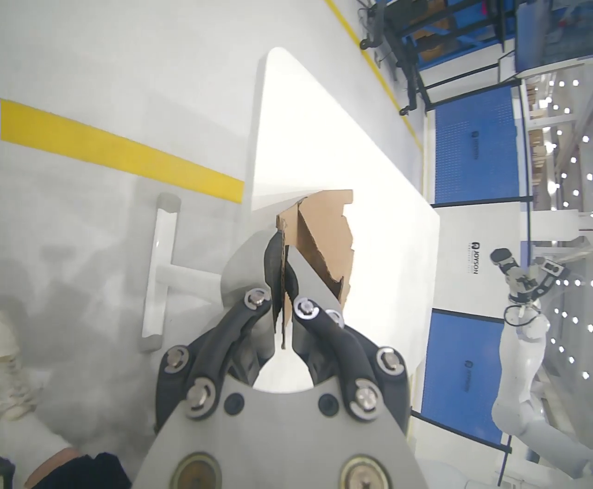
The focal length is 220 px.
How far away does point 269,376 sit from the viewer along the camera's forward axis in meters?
0.218

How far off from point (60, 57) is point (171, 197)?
0.451 m

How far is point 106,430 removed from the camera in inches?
22.88

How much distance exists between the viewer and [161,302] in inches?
27.27

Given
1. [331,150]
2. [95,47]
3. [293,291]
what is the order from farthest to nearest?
[95,47], [331,150], [293,291]

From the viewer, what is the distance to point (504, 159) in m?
2.546

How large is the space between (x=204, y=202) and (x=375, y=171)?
1.999 feet

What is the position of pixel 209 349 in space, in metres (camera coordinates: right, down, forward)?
(-0.024, 0.032, 0.070)

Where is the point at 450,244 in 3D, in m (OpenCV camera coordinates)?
(2.240, -0.058, 2.903)

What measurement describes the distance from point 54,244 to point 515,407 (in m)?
1.371

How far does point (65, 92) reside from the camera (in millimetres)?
516

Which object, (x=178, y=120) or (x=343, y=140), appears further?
(x=178, y=120)

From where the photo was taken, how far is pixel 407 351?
2.208 feet

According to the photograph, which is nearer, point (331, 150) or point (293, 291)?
point (293, 291)

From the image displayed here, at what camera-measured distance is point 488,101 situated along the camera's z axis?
2.689 meters

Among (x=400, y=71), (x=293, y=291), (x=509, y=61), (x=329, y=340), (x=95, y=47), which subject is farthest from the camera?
(x=400, y=71)

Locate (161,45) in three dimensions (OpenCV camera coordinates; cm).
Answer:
(-39.9, -66.8, 67.8)

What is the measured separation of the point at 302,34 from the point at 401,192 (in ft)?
4.148

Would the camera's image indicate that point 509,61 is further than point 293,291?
Yes

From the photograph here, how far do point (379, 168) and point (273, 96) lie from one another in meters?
0.283

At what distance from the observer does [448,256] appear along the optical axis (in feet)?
9.517

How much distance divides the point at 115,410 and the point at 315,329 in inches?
33.37

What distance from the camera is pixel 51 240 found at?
1.682 ft
